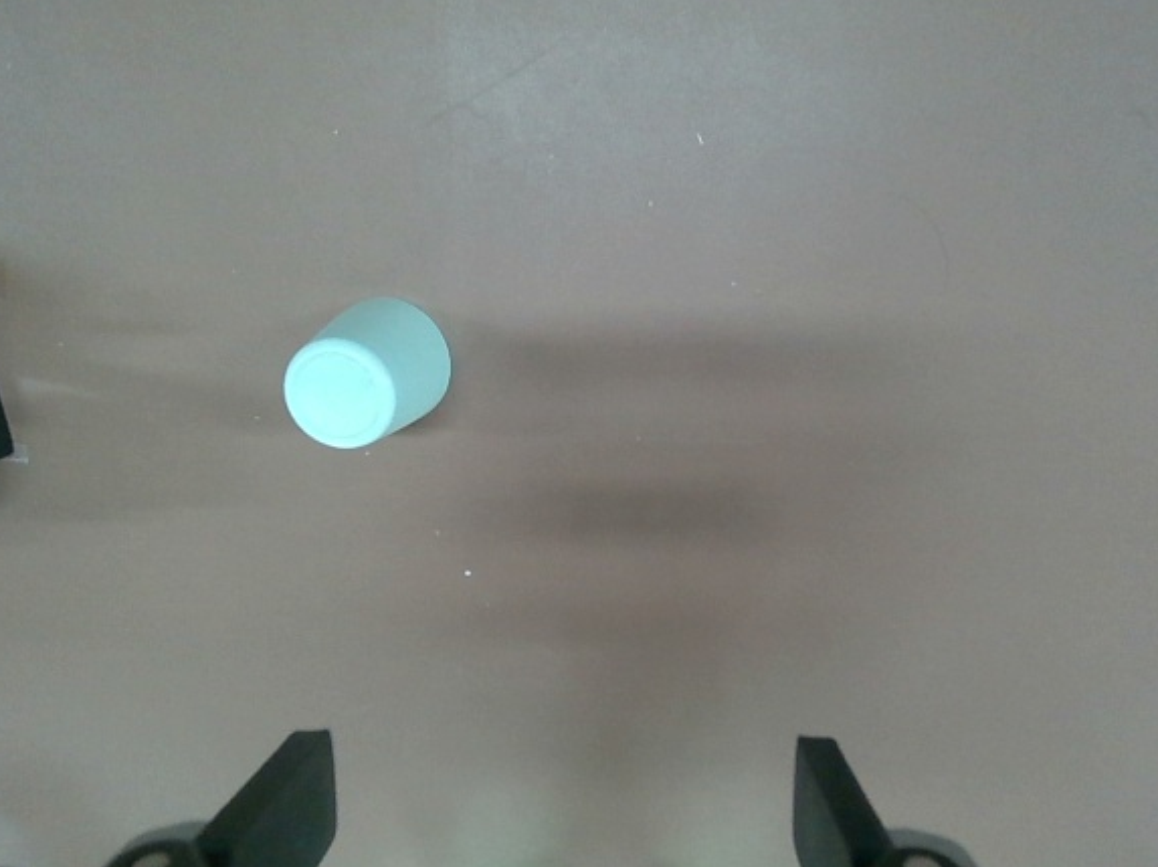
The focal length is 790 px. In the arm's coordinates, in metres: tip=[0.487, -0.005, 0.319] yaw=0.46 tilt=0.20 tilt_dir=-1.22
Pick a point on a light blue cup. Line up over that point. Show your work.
Light blue cup: pixel (372, 370)
Spot straight below the gripper: (612, 401)
Offset right in the image ≈ -0.114 m
Offset up in the image ≈ 0.036 m
Image right, in the arm's axes = (cos(yaw), sin(yaw)) = (cos(0.46), sin(0.46)) = (0.896, 0.444)
Image up, in the arm's axes = (-sin(yaw), cos(yaw)) = (-0.444, 0.896)
Move = offset right × image right + offset up × image up = -0.114 × (0.896, 0.444) + 0.036 × (-0.444, 0.896) = (-0.118, -0.018) m
Goal = tip + move = (0.487, -0.005) + (-0.118, -0.018) = (0.369, -0.023) m
Length of the move = √((-0.118)² + (-0.018)²) = 0.119 m
Lined up already (within 0.02 m)? 0.119 ≥ 0.02, so no
